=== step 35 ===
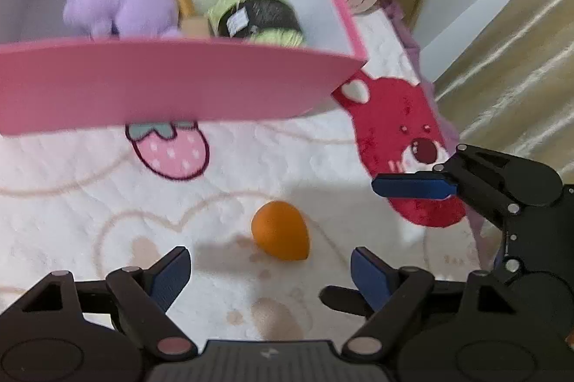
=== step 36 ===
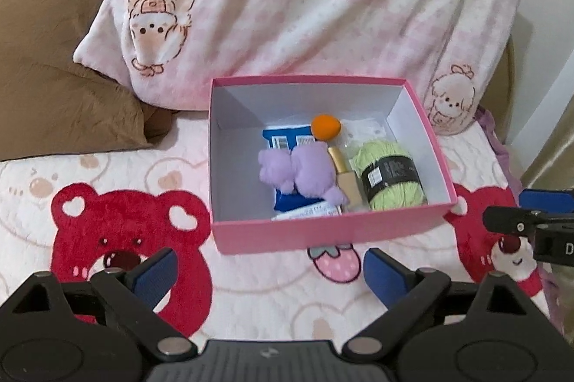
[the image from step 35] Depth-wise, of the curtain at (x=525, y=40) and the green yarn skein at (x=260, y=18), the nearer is the green yarn skein.
